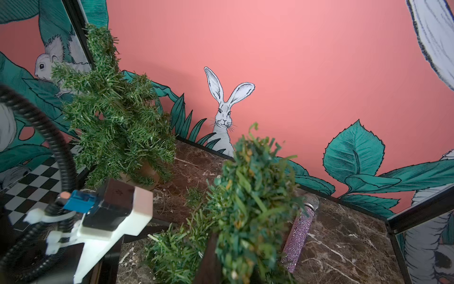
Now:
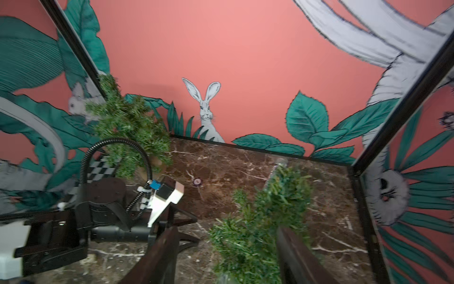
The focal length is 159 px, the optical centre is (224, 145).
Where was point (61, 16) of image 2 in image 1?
out of view
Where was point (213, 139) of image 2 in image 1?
[222, 151]
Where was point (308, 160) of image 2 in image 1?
[339, 204]
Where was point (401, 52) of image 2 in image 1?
out of view
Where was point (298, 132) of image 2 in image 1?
[335, 168]
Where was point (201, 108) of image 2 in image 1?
[219, 112]
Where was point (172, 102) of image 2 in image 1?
[182, 95]
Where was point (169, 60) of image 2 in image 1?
[194, 39]
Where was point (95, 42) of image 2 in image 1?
out of view
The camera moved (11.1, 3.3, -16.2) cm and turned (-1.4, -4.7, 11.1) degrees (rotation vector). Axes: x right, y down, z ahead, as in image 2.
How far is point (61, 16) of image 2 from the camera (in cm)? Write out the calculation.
In image 1: out of view, so can't triangulate
Estimated depth ≈ 61.3 cm
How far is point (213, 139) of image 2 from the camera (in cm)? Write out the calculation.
In image 1: (222, 151)
Lens distortion: small
Corrected for the turn = (222, 151) rotated by (1.4, 4.7, -11.1) degrees = (236, 146)
Shift in x = 236 − 213 = 23 px
Pixels from centre = 236 − 224 = 12 px
Depth = (focal length × move right − pixels from centre × move ahead) / shift = (159 × 11.1 − 12 × (-16.2)) / 23 = (1764.9 − (-194.4)) / 23 = 1959.3 / 23 = 85.2 cm
